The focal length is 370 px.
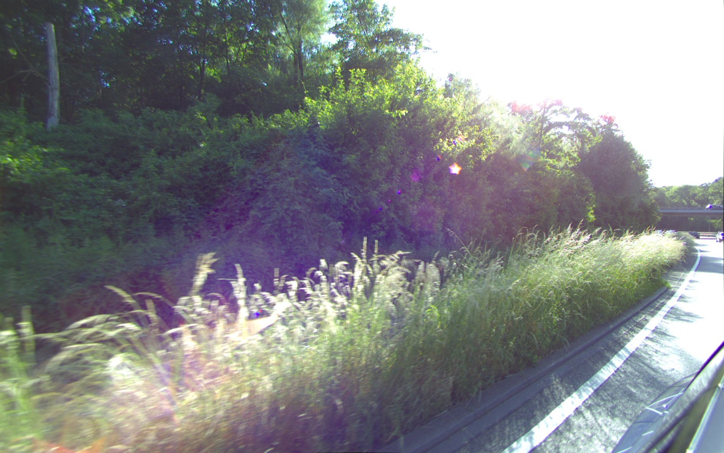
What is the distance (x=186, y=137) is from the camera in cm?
1163

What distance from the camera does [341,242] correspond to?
722 centimetres

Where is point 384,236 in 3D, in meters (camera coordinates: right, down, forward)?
(0.66, 0.33, 8.96)

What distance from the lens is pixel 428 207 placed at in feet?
34.0

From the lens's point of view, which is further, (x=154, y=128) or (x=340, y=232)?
(x=154, y=128)

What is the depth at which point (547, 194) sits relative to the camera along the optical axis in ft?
53.8

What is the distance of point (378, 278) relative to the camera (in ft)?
26.5

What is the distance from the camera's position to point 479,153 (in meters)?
13.4

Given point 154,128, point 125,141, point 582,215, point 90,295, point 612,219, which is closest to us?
point 90,295

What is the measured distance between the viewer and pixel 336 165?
845 centimetres

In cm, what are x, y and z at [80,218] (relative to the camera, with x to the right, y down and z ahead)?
(-498, -6, 674)

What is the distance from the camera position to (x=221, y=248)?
6184 millimetres

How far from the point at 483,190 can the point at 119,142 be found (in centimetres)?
1139

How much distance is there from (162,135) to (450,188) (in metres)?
9.54

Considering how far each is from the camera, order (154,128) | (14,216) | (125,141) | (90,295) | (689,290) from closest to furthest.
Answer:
(90,295) → (14,216) → (689,290) → (125,141) → (154,128)

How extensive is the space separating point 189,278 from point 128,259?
83 centimetres

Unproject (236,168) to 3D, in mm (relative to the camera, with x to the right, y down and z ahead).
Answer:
(-2539, -1081, 7861)

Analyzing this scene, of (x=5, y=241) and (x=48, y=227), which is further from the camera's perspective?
(x=48, y=227)

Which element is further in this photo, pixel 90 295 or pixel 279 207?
pixel 279 207

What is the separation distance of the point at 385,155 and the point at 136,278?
5.66 m

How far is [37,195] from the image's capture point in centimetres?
679

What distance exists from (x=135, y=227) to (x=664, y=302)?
35.2 feet

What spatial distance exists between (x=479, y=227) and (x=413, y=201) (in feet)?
10.3
